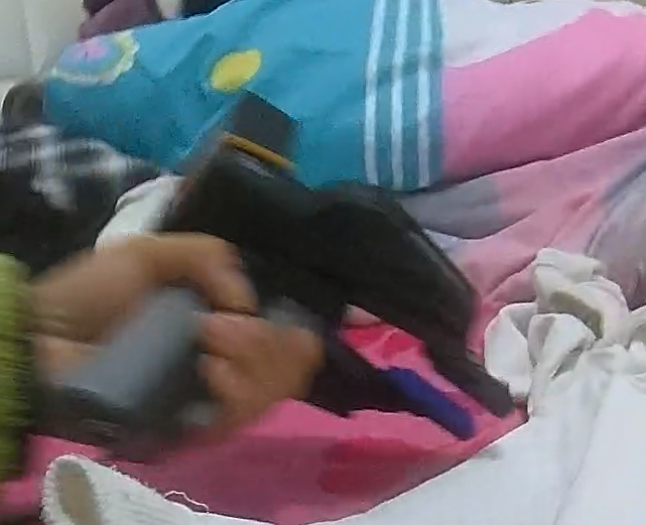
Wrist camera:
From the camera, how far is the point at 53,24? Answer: Around 125.2 centimetres
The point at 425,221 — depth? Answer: Around 74.2 centimetres
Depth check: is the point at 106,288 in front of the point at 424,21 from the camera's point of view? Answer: Yes
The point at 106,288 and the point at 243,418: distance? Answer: Around 7.1 centimetres
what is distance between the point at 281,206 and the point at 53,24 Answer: Around 111.9 centimetres
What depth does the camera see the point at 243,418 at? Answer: Around 28.1 centimetres
